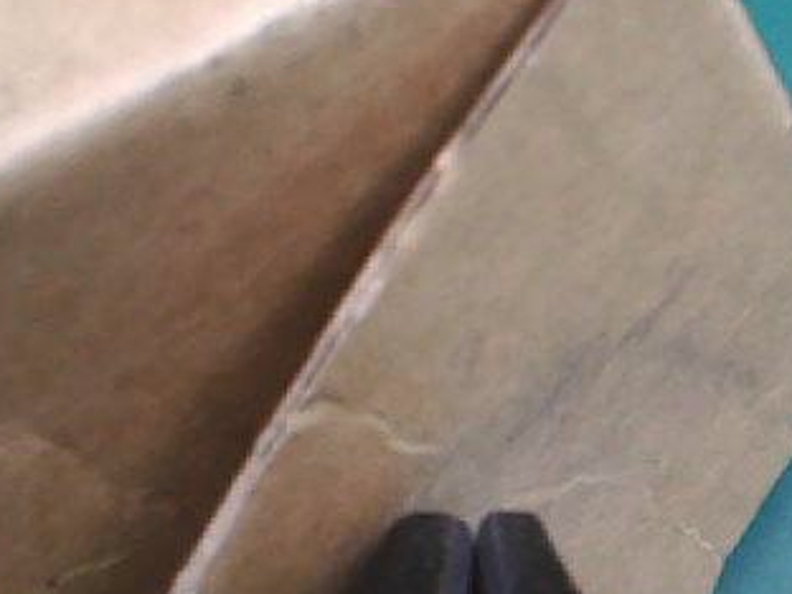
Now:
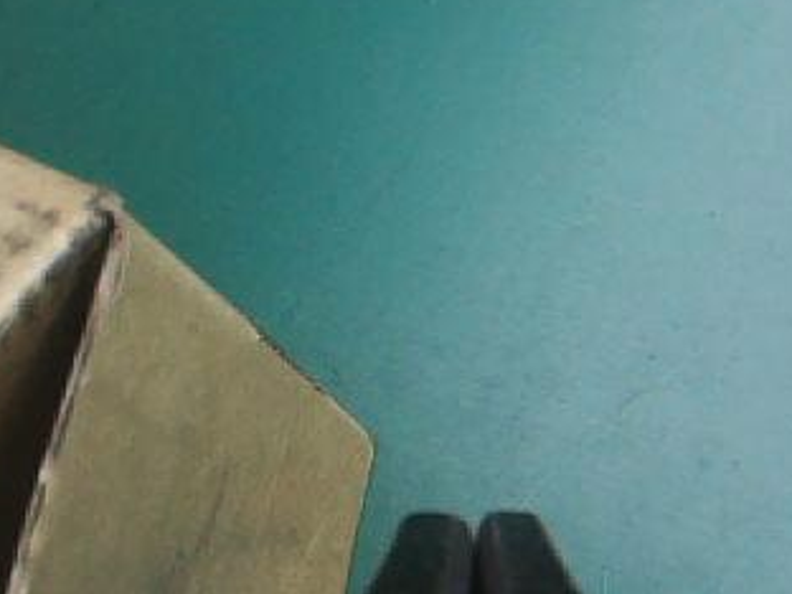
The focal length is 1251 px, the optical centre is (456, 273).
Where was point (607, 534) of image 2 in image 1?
out of view
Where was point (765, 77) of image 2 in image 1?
out of view
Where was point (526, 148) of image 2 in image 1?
out of view
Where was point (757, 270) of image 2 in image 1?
out of view
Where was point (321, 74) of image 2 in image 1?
out of view
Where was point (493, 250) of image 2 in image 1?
out of view
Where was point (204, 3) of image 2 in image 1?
out of view
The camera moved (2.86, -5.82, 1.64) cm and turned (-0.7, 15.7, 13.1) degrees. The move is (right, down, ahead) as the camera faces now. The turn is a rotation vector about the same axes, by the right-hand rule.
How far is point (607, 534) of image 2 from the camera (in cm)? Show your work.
In image 1: out of view, so can't triangulate
Depth by eye: about 29.9 cm
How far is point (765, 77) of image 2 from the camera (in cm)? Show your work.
In image 1: out of view, so can't triangulate
Depth by eye: about 32.9 cm
